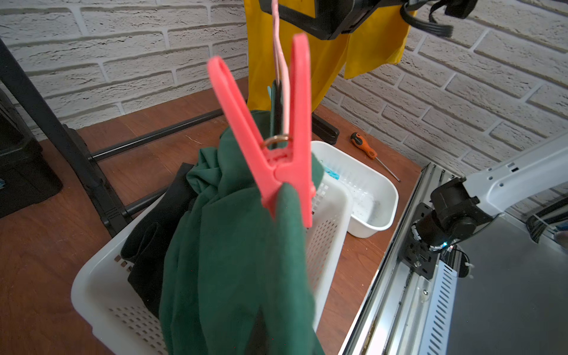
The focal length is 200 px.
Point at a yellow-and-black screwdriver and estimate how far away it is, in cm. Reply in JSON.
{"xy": [358, 139], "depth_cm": 63.9}
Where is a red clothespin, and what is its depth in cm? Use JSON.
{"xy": [281, 165], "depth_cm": 7.8}
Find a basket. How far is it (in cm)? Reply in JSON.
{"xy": [105, 300], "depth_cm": 22.8}
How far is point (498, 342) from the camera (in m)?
0.37
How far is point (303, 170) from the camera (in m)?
0.08
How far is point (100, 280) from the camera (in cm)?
23.4
